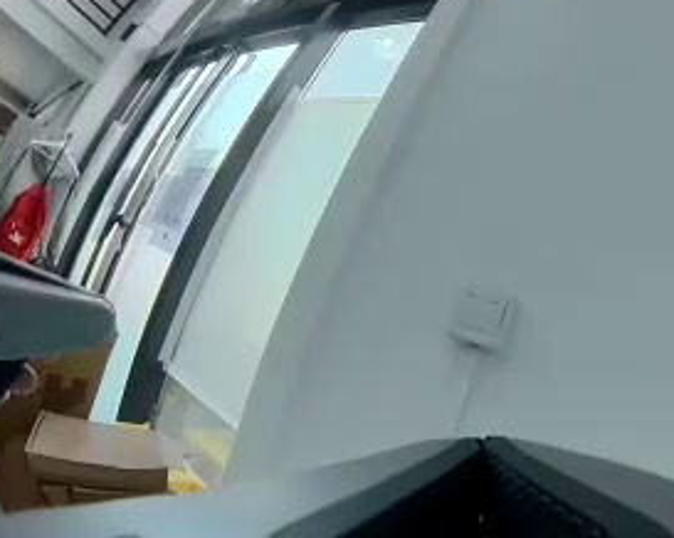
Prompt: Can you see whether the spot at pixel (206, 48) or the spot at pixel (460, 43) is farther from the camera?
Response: spot at pixel (206, 48)

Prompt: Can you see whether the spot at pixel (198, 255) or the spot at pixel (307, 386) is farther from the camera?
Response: spot at pixel (198, 255)

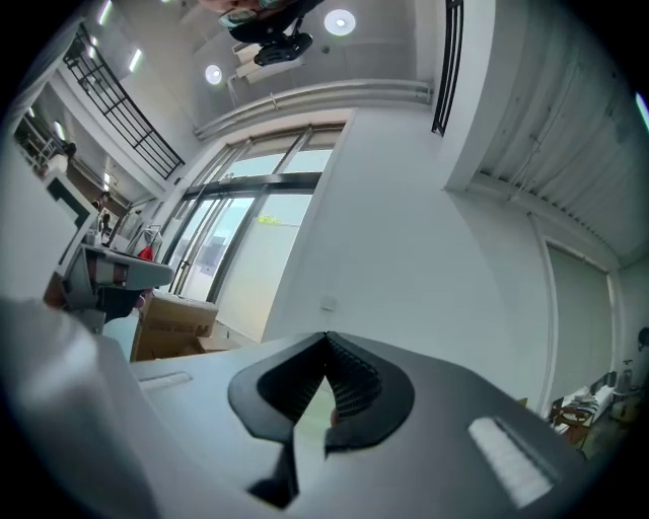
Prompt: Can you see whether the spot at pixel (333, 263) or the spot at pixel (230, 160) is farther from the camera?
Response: spot at pixel (230, 160)

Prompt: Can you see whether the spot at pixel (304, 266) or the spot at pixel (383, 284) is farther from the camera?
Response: spot at pixel (304, 266)

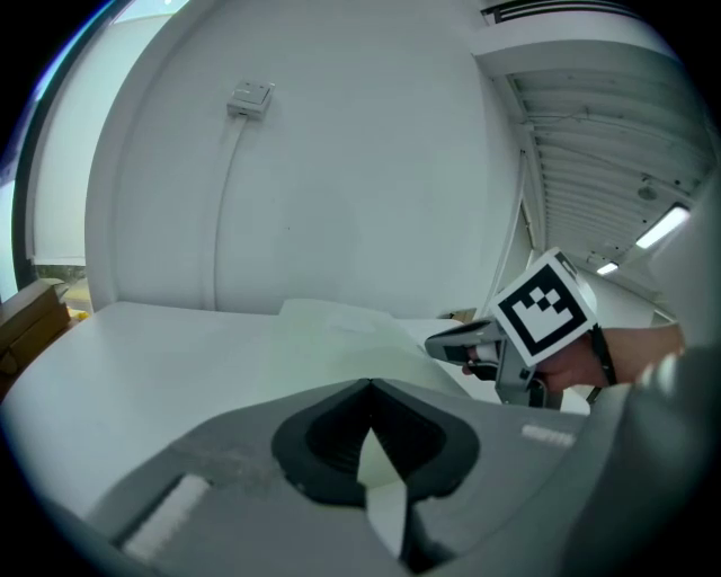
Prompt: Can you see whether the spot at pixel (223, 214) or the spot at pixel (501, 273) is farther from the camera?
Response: spot at pixel (501, 273)

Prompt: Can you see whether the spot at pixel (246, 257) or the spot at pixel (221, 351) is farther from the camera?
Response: spot at pixel (246, 257)

